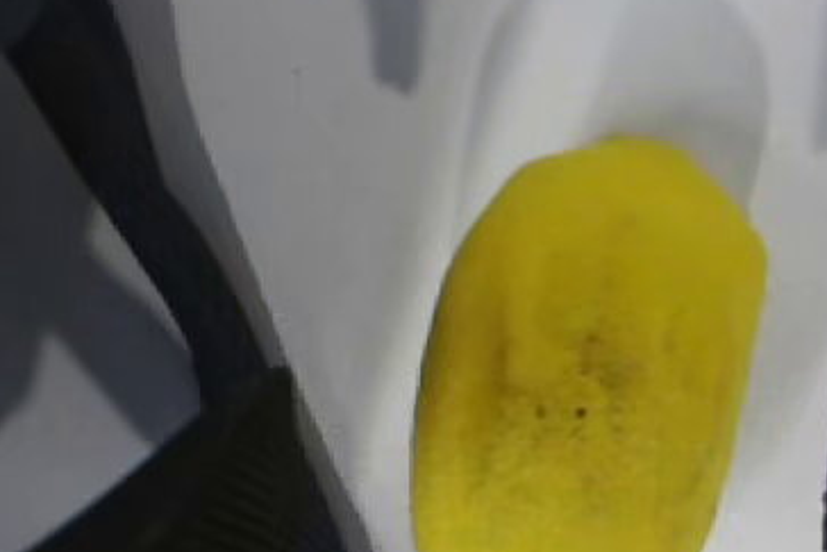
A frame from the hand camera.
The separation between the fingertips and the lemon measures 0.012 meters.
